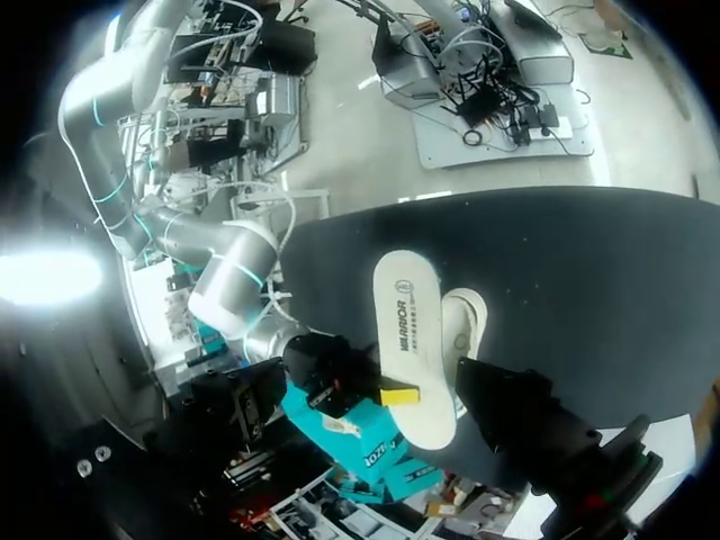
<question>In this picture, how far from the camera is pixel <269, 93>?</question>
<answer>around 127.1cm</answer>
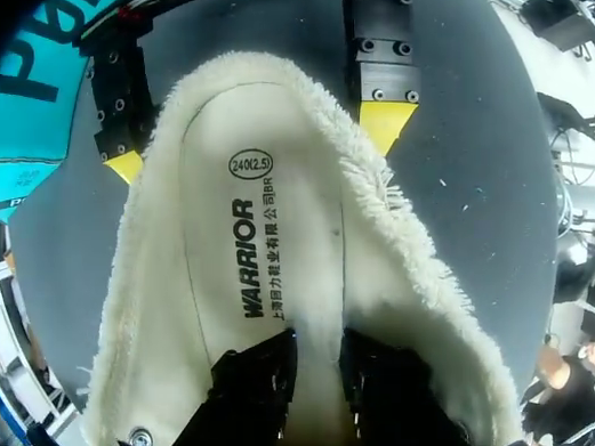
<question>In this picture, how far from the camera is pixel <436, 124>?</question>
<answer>around 10.1cm</answer>
